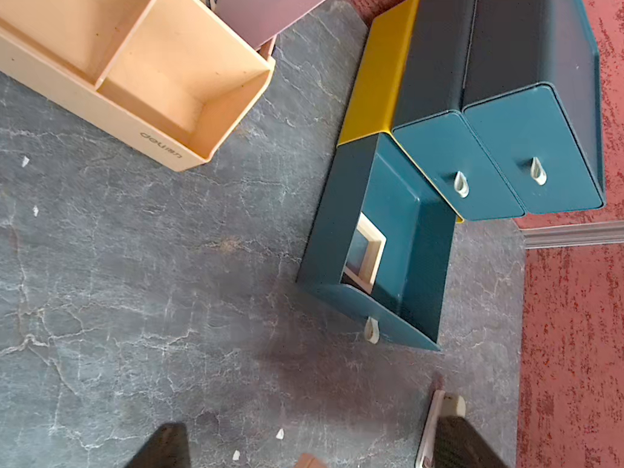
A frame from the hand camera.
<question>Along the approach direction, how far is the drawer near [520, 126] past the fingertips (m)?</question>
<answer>~0.286 m</answer>
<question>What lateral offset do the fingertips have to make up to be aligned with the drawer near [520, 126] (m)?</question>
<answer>0.182 m right</answer>
